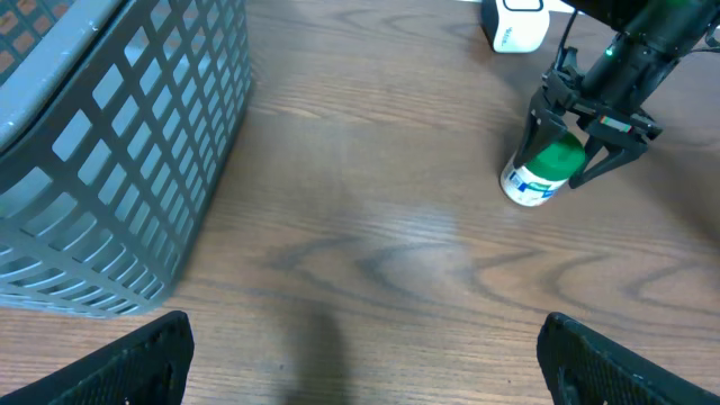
Which way should I jog the tool to line it up with the bottle at (x=531, y=181), left or right?
Right.
tcp to the bottle at (x=531, y=181) along the approach axis, how far
31.8 cm.
